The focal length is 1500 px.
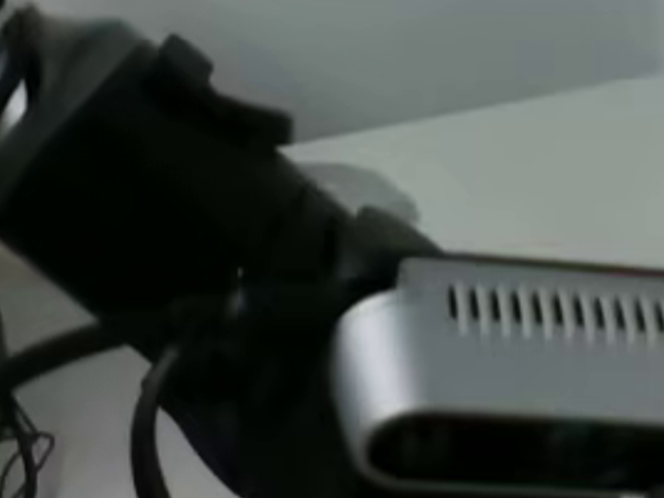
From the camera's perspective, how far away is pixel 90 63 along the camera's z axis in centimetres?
32.1

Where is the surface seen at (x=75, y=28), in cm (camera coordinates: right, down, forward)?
(-5.6, -4.9, 33.2)

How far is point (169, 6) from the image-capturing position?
1.354 m

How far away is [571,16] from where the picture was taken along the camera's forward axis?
54.79 inches

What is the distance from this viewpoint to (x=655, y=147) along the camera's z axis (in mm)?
1096

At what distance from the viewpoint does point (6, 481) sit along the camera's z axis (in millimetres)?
824

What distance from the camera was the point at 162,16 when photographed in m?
1.357

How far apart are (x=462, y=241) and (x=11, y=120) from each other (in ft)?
2.272

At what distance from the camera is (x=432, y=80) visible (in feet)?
4.610

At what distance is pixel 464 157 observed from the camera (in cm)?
112.9

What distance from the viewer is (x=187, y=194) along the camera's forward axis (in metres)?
0.321

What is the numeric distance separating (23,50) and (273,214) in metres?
0.064

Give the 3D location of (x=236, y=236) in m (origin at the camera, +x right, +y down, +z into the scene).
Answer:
(-0.021, -0.003, 0.325)

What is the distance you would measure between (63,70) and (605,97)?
36.74 inches

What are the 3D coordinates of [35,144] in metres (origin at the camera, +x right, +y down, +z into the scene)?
(-0.061, -0.022, 0.314)
